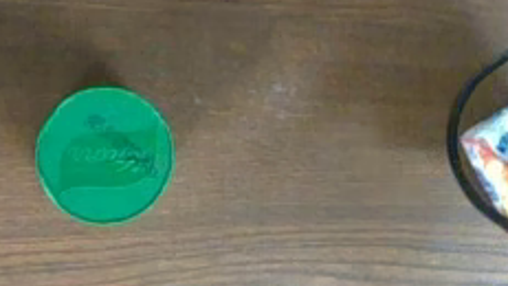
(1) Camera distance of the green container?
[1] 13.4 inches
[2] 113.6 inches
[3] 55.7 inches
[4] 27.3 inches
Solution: 1
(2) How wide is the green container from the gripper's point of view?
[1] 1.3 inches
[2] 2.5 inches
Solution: 2
